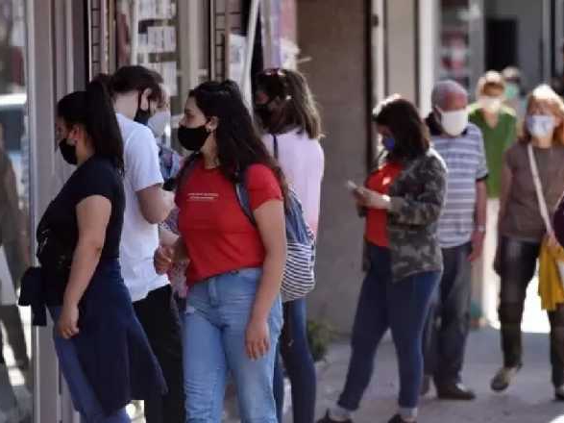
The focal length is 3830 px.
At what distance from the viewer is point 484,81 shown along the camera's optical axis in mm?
24678

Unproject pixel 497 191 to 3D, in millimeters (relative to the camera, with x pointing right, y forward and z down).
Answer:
(1484, 26447, -136)

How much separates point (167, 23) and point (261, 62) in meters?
2.40

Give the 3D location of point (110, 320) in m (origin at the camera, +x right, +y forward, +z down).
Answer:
(-0.60, 13.46, 0.38)

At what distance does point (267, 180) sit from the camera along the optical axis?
13.3 metres

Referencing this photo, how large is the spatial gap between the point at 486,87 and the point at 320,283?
2.43 m

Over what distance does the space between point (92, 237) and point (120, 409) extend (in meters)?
0.75

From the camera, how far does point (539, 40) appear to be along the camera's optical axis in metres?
72.6

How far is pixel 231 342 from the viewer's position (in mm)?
13491

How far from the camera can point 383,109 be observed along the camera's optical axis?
18588 millimetres

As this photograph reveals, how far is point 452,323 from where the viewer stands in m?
21.0

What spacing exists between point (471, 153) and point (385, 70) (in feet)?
19.1

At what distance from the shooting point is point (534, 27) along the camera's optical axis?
73.8 meters

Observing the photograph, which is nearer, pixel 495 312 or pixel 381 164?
pixel 381 164

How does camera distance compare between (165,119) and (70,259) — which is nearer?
(70,259)

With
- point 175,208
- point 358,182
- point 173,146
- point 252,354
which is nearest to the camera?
point 252,354

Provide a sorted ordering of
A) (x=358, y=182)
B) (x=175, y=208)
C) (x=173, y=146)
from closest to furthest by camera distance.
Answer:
(x=175, y=208) → (x=173, y=146) → (x=358, y=182)

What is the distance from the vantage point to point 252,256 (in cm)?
1338

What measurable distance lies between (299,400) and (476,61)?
121 feet

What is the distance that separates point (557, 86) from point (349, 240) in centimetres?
3239

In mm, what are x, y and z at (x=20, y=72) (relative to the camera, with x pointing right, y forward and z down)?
(-1157, 16953, -615)

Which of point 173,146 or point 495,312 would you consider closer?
point 173,146

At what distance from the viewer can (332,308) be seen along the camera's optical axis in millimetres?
26274
